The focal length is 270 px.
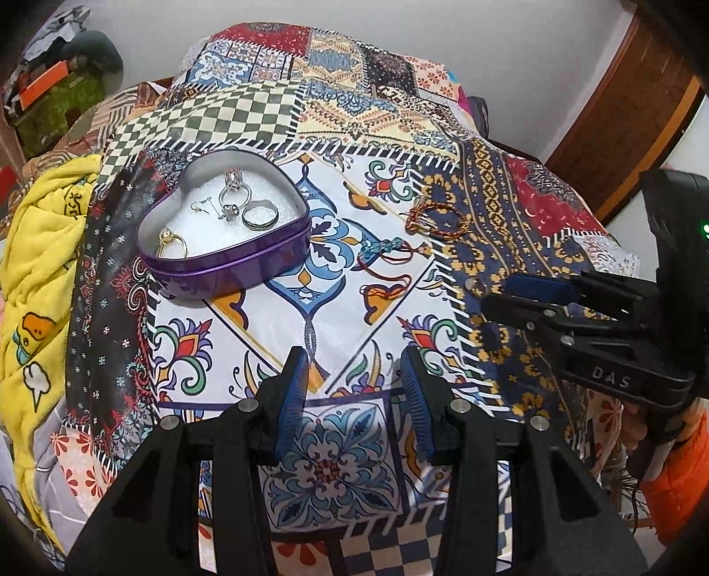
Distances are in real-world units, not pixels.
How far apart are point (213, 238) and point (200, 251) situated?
1.0 centimetres

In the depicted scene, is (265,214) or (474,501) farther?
(265,214)

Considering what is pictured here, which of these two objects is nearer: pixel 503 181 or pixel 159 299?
pixel 159 299

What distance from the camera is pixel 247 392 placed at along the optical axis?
0.115 meters

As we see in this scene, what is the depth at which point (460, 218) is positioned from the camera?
236mm

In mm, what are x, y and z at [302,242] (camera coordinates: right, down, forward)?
(-29, -23, 145)

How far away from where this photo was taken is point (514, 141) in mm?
1578

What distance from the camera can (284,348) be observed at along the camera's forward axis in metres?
0.126

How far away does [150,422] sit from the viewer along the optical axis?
0.353 ft

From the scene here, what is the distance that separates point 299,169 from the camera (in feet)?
0.658

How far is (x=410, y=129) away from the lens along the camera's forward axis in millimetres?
253

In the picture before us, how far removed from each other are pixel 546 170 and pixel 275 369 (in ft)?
1.339

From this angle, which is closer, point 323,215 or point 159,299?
point 159,299

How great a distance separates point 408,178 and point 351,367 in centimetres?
17.6

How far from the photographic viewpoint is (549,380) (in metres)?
0.145

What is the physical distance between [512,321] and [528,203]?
0.230 metres

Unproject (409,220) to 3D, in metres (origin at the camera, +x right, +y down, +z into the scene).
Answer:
(0.041, -0.049, 0.201)

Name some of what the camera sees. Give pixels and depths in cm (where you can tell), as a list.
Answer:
- purple heart-shaped tin (231, 262): 12.0 cm
- yellow blanket (40, 284)
- wooden door (629, 102)
